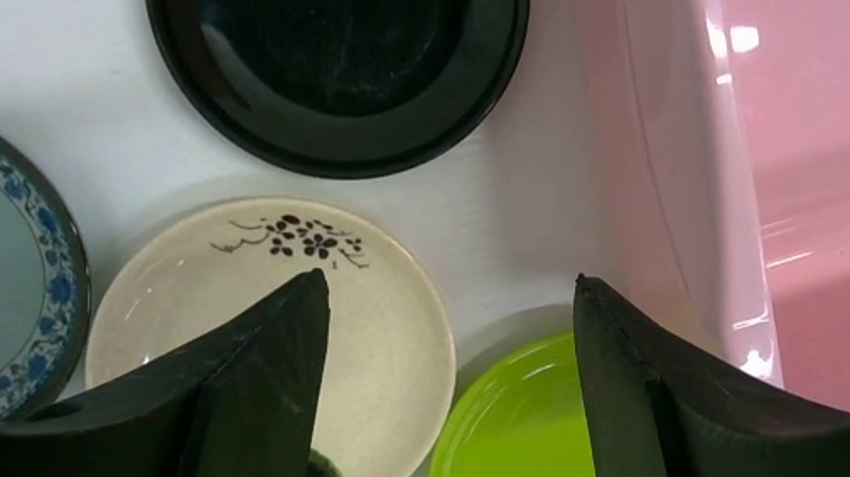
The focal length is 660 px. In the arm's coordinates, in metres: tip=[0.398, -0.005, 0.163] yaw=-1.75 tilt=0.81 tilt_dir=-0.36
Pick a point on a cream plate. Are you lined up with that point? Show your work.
Cream plate: at (231, 253)
Where the gripper would land if it went straight down: (407, 223)
Offset right in the image: about -0.074 m
Offset up in the image: about -0.011 m
Image right, in the arm's axes = (cos(yaw), sin(yaw)) = (cos(-1.75), sin(-1.75)) = (-0.178, -0.984)
Image up, in the arm's axes = (-sin(yaw), cos(yaw)) = (0.984, -0.178)
Move = offset right * image right + offset up * image up = -0.074 * (-0.178, -0.984) + (-0.011) * (0.984, -0.178) = (0.002, 0.075) m
New position = tip + move = (0.398, -0.005) + (0.002, 0.075) = (0.400, 0.070) m
Length of the move = sqrt(0.002^2 + 0.075^2) = 0.075 m
Lined up (within 0.02 m)? 0.075 >= 0.02, so no
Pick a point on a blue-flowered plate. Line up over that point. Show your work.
Blue-flowered plate: at (14, 292)
Where the gripper would land if it went straight down: (407, 223)
Offset right in the image: about -0.159 m
Offset up in the image: about -0.024 m
Image right, in the arm's axes = (cos(yaw), sin(yaw)) = (cos(-1.75), sin(-1.75)) = (-0.178, -0.984)
Image up, in the arm's axes = (-sin(yaw), cos(yaw)) = (0.984, -0.178)
Move = offset right * image right + offset up * image up = -0.159 * (-0.178, -0.984) + (-0.024) * (0.984, -0.178) = (0.005, 0.161) m
New position = tip + move = (0.398, -0.005) + (0.005, 0.161) = (0.403, 0.156) m
Length of the move = sqrt(0.005^2 + 0.161^2) = 0.161 m
Lined up already (within 0.02 m)? 0.161 >= 0.02, so no
